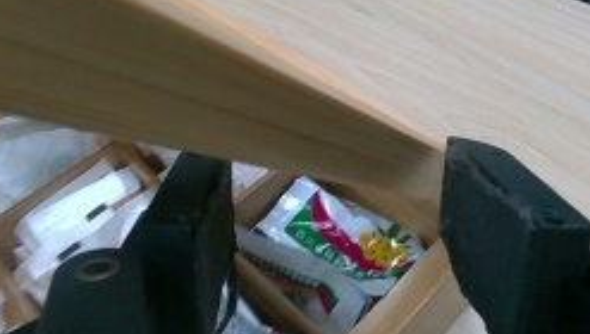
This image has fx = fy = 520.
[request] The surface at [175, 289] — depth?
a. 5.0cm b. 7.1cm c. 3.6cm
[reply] b
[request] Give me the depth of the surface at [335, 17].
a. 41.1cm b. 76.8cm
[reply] a
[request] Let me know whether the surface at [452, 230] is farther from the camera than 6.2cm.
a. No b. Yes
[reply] b
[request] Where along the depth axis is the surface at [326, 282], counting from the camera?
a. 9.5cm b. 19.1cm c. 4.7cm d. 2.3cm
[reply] b
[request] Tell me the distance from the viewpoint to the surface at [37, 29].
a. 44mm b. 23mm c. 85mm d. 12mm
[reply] a
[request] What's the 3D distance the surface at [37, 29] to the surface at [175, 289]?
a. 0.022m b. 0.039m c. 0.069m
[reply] b
